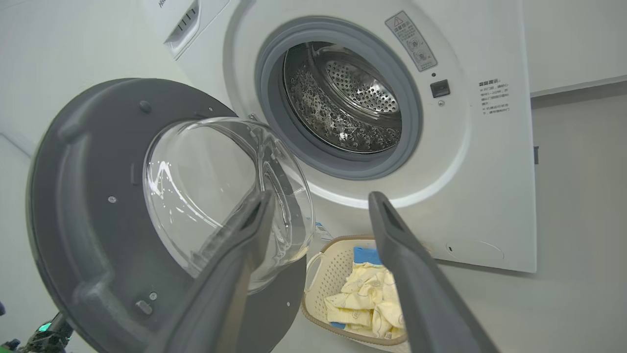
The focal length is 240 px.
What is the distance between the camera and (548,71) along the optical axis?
2.220ft

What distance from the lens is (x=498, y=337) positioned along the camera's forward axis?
0.426 m

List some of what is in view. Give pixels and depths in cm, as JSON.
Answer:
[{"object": "basket", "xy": [333, 274], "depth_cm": 63.3}]

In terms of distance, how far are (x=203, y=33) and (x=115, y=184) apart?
1.056 feet

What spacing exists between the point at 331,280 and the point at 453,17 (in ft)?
1.931

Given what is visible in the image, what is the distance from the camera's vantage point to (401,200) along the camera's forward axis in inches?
19.16

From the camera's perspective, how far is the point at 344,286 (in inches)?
23.74

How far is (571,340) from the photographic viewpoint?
14.52 inches

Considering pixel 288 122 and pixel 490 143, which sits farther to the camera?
pixel 288 122

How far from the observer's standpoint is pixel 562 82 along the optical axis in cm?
68.0

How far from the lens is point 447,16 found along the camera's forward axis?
24.0 cm

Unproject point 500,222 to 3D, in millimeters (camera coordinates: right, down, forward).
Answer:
(321, 81, 397)

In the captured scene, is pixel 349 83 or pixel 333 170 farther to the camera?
pixel 349 83

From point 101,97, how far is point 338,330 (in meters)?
0.504

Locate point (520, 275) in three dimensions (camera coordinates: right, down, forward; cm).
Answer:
(43.4, 21.0, 47.8)

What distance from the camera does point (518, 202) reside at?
13.89 inches

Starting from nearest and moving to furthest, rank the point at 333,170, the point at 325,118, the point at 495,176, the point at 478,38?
1. the point at 478,38
2. the point at 495,176
3. the point at 333,170
4. the point at 325,118

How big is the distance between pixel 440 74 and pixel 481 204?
0.228m
